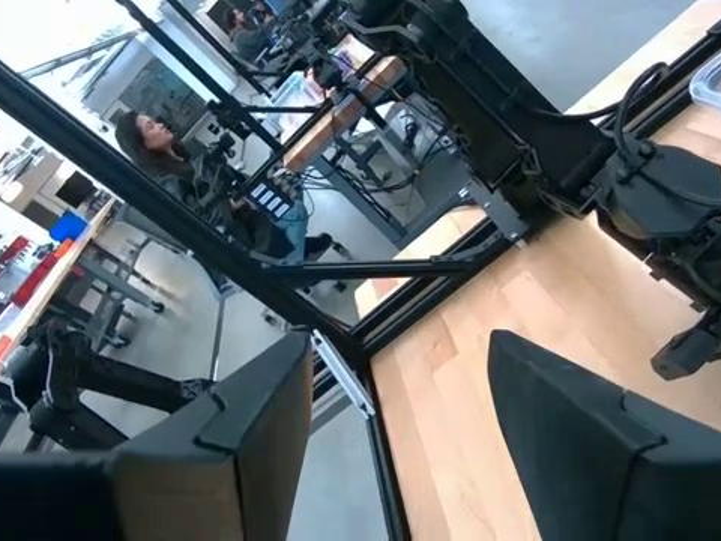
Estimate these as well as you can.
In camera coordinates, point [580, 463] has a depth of 71 millimetres.
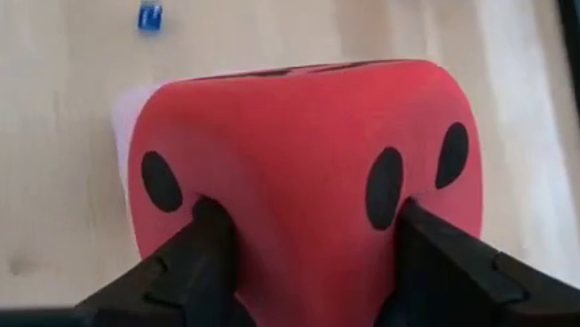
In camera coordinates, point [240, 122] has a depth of 92 millimetres.
